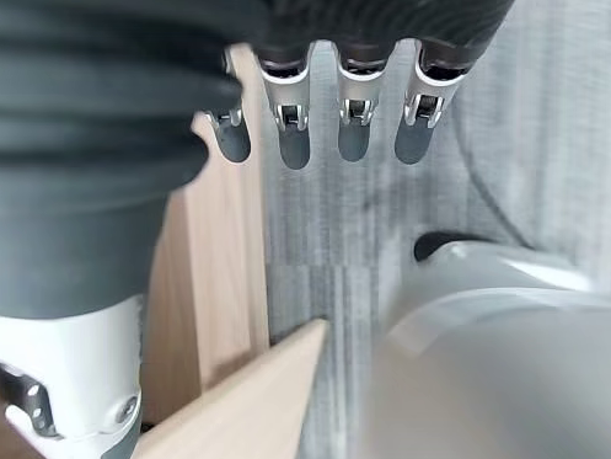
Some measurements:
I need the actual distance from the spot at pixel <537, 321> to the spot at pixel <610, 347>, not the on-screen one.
3.0 centimeters.
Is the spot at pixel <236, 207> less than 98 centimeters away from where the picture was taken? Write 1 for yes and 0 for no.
1
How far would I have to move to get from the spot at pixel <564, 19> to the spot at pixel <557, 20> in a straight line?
0.8 centimeters.
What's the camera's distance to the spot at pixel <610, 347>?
17.0 centimeters.
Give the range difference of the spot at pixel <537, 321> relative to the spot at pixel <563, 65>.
-33.6 centimeters.
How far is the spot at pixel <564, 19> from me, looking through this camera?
52.5 centimeters.
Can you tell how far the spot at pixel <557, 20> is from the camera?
52.8 centimeters.
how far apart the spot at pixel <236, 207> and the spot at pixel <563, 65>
49.1 centimeters.
